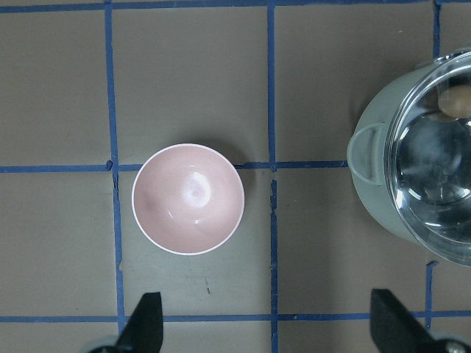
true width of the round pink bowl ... 15cm
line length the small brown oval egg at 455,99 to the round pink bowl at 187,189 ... 38cm
